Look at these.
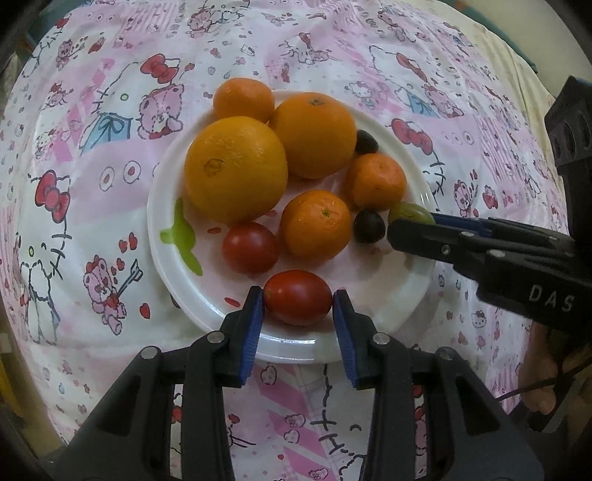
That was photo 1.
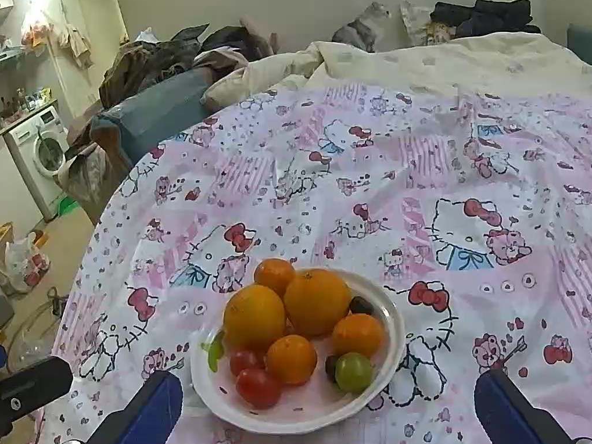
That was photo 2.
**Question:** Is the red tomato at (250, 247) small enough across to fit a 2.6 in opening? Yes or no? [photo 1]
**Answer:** Yes.

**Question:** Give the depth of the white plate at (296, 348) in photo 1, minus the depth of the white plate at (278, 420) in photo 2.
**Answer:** -6.3 in.

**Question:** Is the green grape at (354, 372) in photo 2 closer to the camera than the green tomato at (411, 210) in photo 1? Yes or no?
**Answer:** No.

